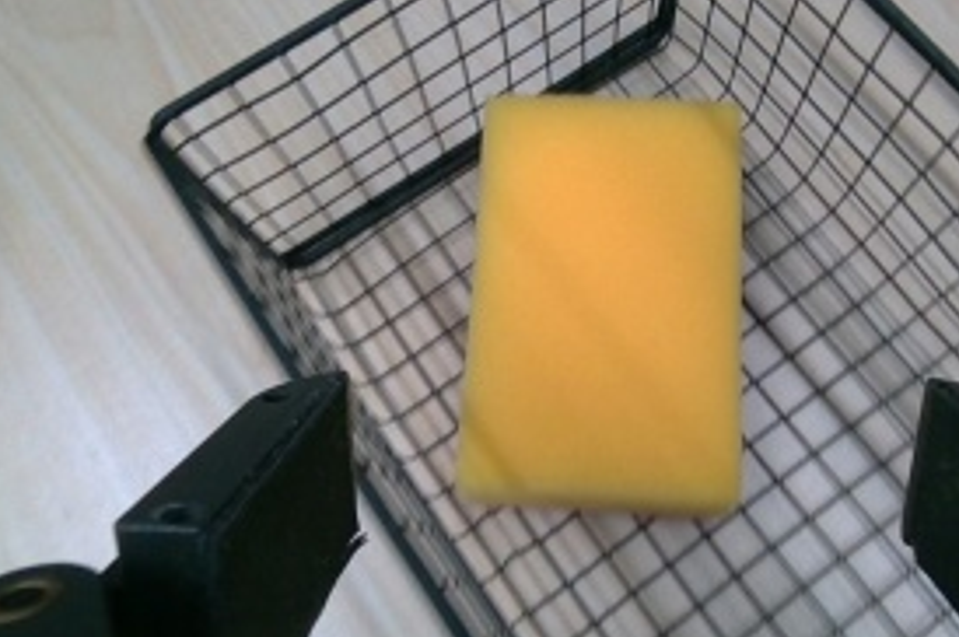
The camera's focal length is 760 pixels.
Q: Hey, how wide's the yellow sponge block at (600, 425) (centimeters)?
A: Close to 6.6 centimeters.
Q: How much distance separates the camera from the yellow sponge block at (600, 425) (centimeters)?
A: Its depth is about 18.2 centimeters.
